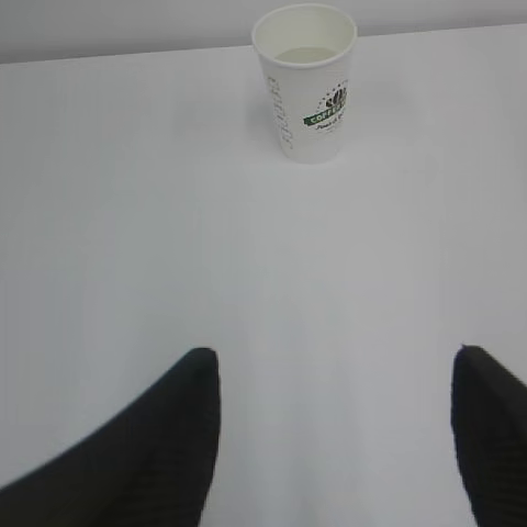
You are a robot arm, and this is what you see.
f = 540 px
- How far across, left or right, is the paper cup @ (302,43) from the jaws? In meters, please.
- 0.026 m left, roughly.
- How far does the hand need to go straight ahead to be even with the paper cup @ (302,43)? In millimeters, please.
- That'd be 417 mm.
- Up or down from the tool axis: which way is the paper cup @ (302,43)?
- Move up.
